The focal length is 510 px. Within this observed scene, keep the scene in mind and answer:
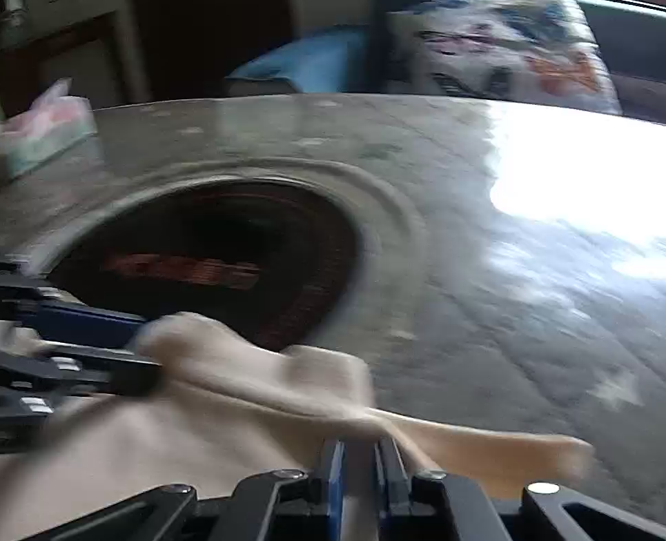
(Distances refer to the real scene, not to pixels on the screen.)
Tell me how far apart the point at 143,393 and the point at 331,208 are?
7.32 inches

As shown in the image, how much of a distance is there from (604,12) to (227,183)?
1.567 metres

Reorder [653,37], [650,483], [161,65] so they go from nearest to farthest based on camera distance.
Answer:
[650,483]
[653,37]
[161,65]

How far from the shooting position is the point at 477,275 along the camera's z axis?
0.857ft

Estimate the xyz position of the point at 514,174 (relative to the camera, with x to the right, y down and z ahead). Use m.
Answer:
(0.132, -0.073, 0.357)

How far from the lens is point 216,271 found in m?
0.297

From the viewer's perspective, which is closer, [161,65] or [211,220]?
[211,220]

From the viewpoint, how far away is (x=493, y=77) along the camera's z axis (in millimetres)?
1302

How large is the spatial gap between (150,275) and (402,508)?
25.2 centimetres

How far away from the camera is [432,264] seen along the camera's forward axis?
27.4 cm

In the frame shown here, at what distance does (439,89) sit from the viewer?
53.09 inches

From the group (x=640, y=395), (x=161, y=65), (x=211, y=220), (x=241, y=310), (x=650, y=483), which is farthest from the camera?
(x=161, y=65)

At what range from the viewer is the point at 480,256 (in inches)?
10.82

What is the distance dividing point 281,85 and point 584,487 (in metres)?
1.233

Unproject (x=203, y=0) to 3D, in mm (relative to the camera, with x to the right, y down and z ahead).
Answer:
(-633, -1320, 2187)

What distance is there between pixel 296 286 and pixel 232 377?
0.100 meters

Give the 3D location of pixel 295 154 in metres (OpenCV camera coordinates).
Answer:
(-0.031, -0.098, 0.422)

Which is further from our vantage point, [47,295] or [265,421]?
[47,295]

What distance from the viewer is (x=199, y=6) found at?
221.0 cm

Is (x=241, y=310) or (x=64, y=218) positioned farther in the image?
(x=64, y=218)

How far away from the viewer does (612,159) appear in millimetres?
373

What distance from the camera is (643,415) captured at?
6.83 inches

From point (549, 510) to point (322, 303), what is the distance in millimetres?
194
